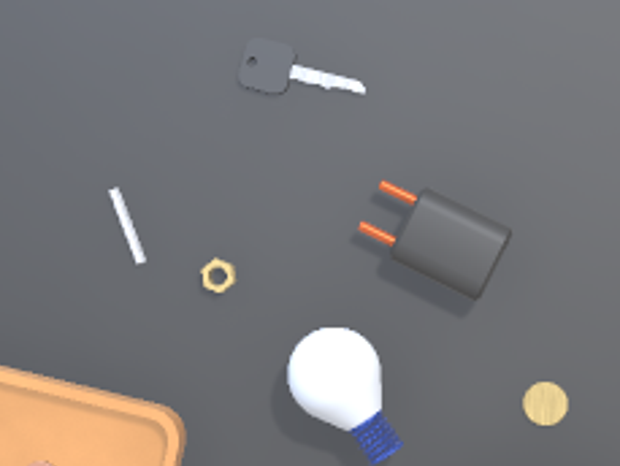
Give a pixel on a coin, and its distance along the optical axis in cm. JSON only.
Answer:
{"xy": [545, 402], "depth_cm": 42.5}

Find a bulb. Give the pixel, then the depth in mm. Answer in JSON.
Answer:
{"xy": [342, 388], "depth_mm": 403}

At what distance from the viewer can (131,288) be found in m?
0.456

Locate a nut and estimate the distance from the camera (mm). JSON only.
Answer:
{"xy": [209, 280], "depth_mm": 445}

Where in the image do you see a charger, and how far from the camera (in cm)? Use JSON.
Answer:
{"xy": [445, 239], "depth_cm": 41.3}

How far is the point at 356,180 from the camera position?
1.450ft

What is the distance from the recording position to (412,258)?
416 millimetres

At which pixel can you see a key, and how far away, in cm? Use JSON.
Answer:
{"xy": [282, 69], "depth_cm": 44.4}

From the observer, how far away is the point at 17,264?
0.464 meters

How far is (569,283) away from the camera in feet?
1.401

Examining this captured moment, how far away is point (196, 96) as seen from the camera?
45.4 centimetres
